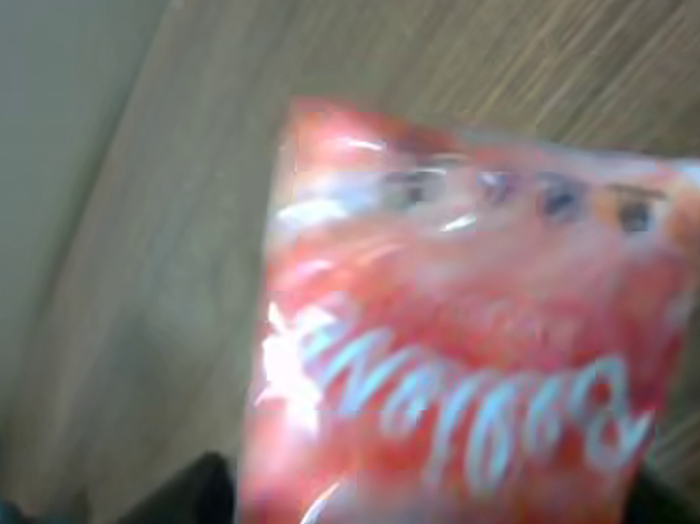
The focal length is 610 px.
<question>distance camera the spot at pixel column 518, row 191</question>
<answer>7.6 centimeters</answer>
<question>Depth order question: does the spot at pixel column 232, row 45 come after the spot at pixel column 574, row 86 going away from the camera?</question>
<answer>yes</answer>
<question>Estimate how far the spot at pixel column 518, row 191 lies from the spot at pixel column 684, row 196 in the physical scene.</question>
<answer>2.2 centimeters</answer>
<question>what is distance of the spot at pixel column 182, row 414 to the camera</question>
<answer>30.2 centimeters</answer>
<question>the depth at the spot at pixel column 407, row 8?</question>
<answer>20.3 centimeters</answer>
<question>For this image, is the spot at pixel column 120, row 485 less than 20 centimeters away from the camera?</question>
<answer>no</answer>
